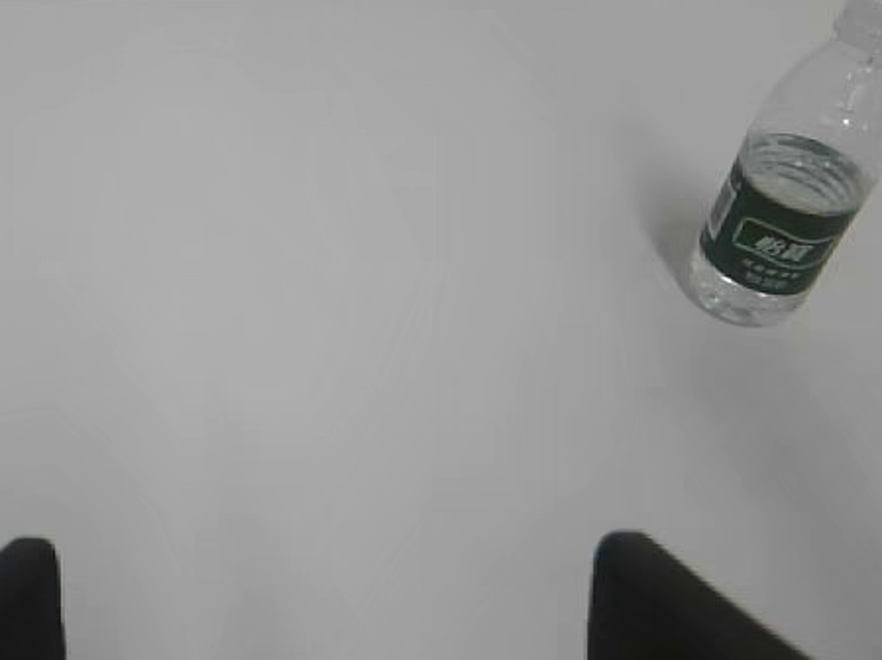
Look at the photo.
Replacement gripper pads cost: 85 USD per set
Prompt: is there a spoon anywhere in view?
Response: No, there's no spoon in view.

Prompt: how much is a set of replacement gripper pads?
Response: A set of replacement gripper pads costs 85 USD.

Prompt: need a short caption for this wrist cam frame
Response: Water bottle on a plain pale surface

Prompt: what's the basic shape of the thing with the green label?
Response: Roughly cylindrical, narrowing at the top

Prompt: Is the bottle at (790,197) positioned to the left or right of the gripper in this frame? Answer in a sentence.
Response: To bring the tool in line with the bottle at (790,197), nudge it right.

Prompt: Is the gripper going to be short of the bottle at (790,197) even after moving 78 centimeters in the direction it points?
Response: No.

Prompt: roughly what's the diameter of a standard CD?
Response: A standard CD is 12 cm across.

